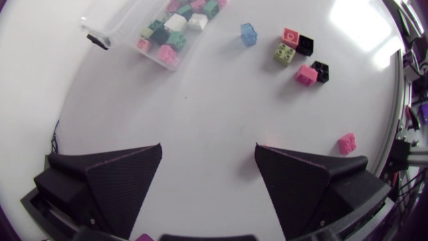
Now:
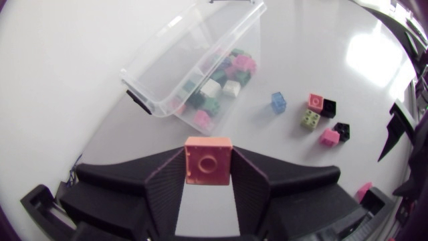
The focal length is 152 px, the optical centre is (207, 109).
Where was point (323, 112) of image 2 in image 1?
[299, 48]
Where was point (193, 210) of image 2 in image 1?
[165, 153]
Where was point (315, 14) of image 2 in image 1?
out of view
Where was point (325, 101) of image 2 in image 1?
[301, 37]
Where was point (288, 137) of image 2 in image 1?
[260, 71]
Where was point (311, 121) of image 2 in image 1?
[285, 55]
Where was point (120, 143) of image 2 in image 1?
[91, 96]
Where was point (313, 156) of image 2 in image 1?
[288, 93]
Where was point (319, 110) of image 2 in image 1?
[295, 45]
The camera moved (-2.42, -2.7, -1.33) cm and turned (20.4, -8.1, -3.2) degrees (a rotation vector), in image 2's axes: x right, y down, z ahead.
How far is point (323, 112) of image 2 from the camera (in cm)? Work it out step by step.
Match in image 1: (299, 48)
Lens distortion: too large to triangulate
Depth by eye ≈ 23.9 cm
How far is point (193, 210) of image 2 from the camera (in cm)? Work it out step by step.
Match in image 1: (165, 153)
Lens distortion: too large to triangulate
Depth by eye ≈ 25.3 cm
